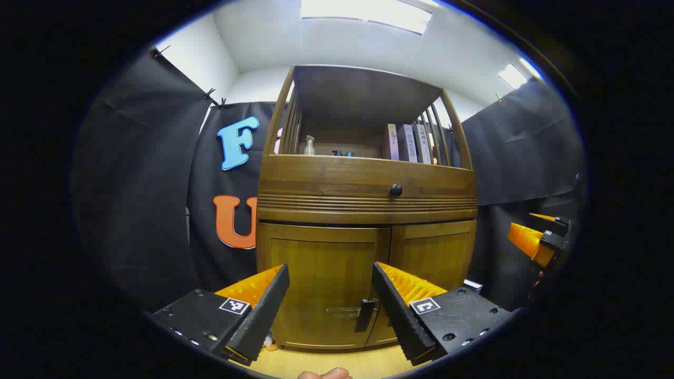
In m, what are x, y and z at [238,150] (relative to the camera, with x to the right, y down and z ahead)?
(-0.466, -0.222, 0.693)

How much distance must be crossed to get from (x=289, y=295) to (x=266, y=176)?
0.902ft

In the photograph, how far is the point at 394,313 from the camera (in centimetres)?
7.4

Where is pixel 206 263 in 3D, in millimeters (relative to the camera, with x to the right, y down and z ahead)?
(-635, 402, 573)

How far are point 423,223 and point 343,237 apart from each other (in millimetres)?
174

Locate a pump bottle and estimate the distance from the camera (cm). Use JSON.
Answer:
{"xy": [309, 145], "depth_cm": 62.7}

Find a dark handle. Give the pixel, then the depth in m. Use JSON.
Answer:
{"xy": [365, 315], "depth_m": 0.267}

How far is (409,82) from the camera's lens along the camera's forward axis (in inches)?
17.95

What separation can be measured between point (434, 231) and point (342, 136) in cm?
59.4

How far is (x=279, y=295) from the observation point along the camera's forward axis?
0.342 feet

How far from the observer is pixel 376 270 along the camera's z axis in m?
0.132

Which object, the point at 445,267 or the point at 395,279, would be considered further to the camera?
the point at 445,267

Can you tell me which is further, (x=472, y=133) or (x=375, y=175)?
(x=472, y=133)

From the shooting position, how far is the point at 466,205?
328mm

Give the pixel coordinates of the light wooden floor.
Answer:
(326,363)

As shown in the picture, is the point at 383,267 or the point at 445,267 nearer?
the point at 383,267

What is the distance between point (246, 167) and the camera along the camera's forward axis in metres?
0.693

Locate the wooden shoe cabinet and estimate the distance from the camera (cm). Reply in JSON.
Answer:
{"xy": [368, 184], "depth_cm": 31.5}

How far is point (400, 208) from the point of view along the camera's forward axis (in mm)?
314

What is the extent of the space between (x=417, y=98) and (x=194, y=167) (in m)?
1.067

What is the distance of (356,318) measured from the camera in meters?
0.281

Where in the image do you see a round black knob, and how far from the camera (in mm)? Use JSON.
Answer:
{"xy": [395, 190], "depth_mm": 309}
